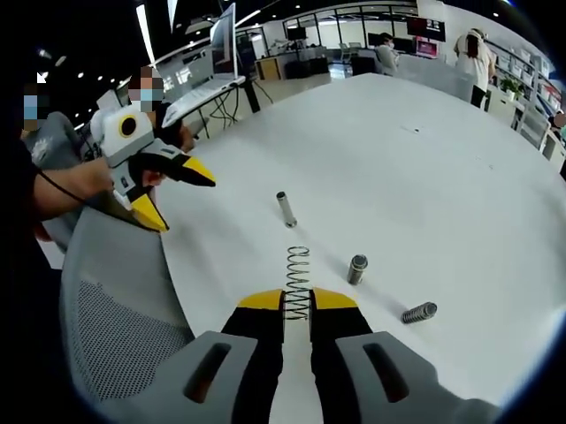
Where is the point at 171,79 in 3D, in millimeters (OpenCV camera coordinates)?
(-3268, -3450, 3387)

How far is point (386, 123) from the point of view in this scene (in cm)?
39.5

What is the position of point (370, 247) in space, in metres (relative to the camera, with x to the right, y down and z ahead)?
(0.095, 0.049, 0.210)

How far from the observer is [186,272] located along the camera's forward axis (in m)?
0.238

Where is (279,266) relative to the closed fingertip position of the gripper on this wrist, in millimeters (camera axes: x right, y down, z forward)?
(-19, 10, 95)

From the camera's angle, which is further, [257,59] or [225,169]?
[257,59]

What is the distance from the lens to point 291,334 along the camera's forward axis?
0.164m

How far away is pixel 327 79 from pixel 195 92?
4.437m

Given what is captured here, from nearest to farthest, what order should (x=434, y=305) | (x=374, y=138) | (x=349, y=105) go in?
(x=434, y=305)
(x=374, y=138)
(x=349, y=105)

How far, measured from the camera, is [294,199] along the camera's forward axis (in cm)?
28.9

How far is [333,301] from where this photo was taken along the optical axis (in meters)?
0.087

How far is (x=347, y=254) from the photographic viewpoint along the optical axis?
0.694ft

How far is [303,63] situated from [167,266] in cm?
555.8

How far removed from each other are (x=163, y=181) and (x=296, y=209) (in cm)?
42.0

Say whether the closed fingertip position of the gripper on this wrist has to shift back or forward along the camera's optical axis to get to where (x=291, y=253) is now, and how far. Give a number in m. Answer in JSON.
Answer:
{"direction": "forward", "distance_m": 0.103}

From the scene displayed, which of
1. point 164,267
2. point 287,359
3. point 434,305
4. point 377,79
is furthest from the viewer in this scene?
point 377,79

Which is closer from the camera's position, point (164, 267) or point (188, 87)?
point (164, 267)

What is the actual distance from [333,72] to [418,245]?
571.0 cm

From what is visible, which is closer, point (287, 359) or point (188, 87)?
point (287, 359)

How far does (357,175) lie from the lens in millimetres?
295

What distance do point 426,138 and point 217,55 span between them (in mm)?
699

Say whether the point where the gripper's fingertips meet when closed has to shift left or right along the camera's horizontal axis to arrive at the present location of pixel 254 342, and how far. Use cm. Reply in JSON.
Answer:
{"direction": "left", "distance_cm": 1.8}

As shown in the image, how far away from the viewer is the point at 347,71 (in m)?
4.022

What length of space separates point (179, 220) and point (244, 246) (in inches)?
6.56

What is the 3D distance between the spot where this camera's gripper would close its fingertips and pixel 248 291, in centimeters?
10.6

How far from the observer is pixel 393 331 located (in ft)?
0.459

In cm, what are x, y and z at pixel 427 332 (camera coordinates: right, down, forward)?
(14.4, 13.3, 12.4)
